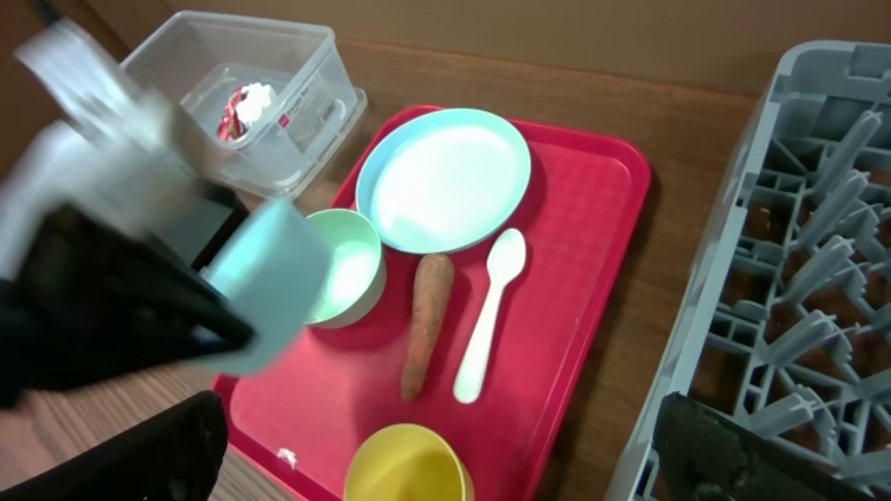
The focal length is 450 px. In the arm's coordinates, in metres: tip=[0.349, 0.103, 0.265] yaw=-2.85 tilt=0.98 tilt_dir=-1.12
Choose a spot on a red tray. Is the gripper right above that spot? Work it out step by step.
Red tray: pixel (304, 409)
Spot straight below the gripper: (527, 487)
Offset right in the picture: about -0.190 m
Offset up in the picture: about 0.062 m
Picture right, in the arm's axes = (cos(yaw), sin(yaw)) = (cos(-2.85), sin(-2.85)) = (-0.958, -0.287)
Picture up, in the arm's axes = (-sin(yaw), cos(yaw)) = (0.287, -0.958)
Move = offset right * picture right + offset up * picture up = -0.190 * (-0.958, -0.287) + 0.062 * (0.287, -0.958) = (0.200, -0.005) m
New position = tip + move = (0.349, 0.103) + (0.200, -0.005) = (0.549, 0.098) m
Length of the move = sqrt(0.200^2 + (-0.005)^2) = 0.200 m
Lined up (within 0.02 m)? 0.200 >= 0.02, so no
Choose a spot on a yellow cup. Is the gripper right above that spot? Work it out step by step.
Yellow cup: pixel (407, 468)
Spot straight below the gripper: (527, 487)
Offset right in the picture: about -0.077 m
Offset up in the picture: about 0.010 m
Picture right, in the arm's axes = (cos(yaw), sin(yaw)) = (cos(-2.85), sin(-2.85)) = (-0.958, -0.287)
Picture up, in the arm's axes = (-sin(yaw), cos(yaw)) = (0.287, -0.958)
Move = offset right * picture right + offset up * picture up = -0.077 * (-0.958, -0.287) + 0.010 * (0.287, -0.958) = (0.077, 0.013) m
New position = tip + move = (0.349, 0.103) + (0.077, 0.013) = (0.426, 0.116) m
Length of the move = sqrt(0.077^2 + 0.013^2) = 0.078 m
Lined up (within 0.02 m)? 0.078 >= 0.02, so no
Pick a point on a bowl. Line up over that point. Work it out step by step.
Bowl: pixel (351, 276)
Spot straight below the gripper: (527, 487)
Offset right in the picture: about -0.157 m
Offset up in the picture: about 0.188 m
Picture right, in the arm's axes = (cos(yaw), sin(yaw)) = (cos(-2.85), sin(-2.85)) = (-0.958, -0.287)
Picture up, in the arm's axes = (-sin(yaw), cos(yaw)) = (0.287, -0.958)
Move = offset right * picture right + offset up * picture up = -0.157 * (-0.958, -0.287) + 0.188 * (0.287, -0.958) = (0.204, -0.135) m
New position = tip + move = (0.349, 0.103) + (0.204, -0.135) = (0.553, -0.032) m
Length of the move = sqrt(0.204^2 + (-0.135)^2) = 0.245 m
Lined up before moving (within 0.02 m)? 0.245 >= 0.02, so no
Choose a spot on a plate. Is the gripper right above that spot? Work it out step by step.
Plate: pixel (443, 178)
Spot straight below the gripper: (527, 487)
Offset right in the picture: about -0.063 m
Offset up in the picture: about 0.295 m
Picture right, in the arm's axes = (cos(yaw), sin(yaw)) = (cos(-2.85), sin(-2.85)) = (-0.958, -0.287)
Picture up, in the arm's axes = (-sin(yaw), cos(yaw)) = (0.287, -0.958)
Move = offset right * picture right + offset up * picture up = -0.063 * (-0.958, -0.287) + 0.295 * (0.287, -0.958) = (0.145, -0.265) m
New position = tip + move = (0.349, 0.103) + (0.145, -0.265) = (0.494, -0.162) m
Length of the move = sqrt(0.145^2 + (-0.265)^2) = 0.302 m
Lined up (within 0.02 m)? 0.302 >= 0.02, so no
